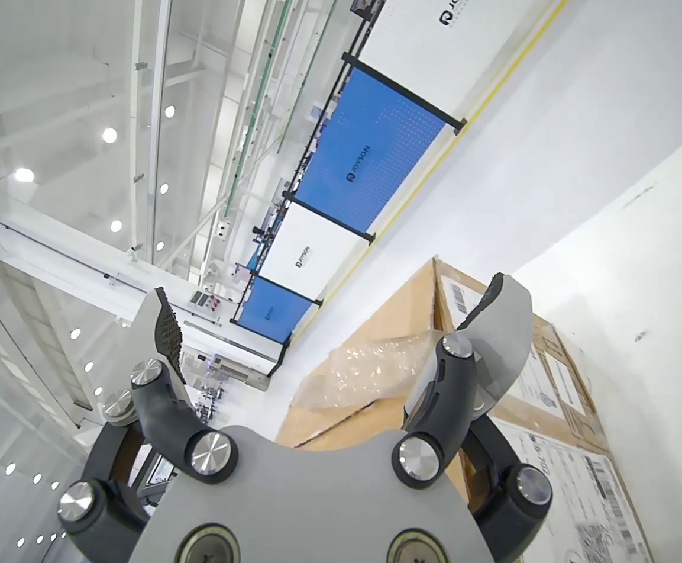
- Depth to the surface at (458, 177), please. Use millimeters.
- I'd estimate 2075mm.
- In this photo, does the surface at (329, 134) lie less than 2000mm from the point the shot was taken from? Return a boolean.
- False
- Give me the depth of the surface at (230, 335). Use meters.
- It's about 3.822m away.
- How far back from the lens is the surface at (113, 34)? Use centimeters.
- The depth is 268.3cm.
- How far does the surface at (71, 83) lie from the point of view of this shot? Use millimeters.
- 2583mm from the camera.
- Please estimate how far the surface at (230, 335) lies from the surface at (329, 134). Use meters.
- My estimate is 2.829m.
